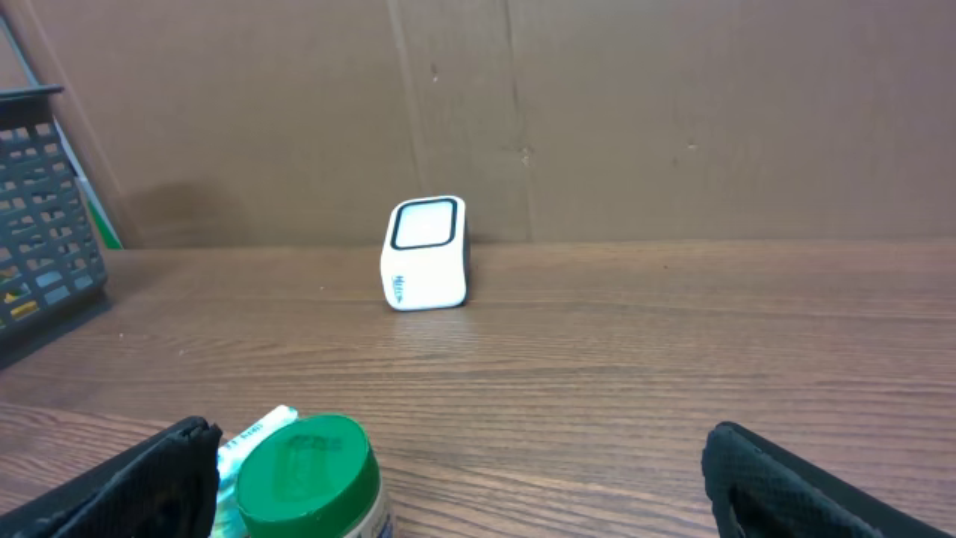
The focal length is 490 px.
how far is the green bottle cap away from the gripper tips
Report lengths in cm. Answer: I estimate 16.6 cm.
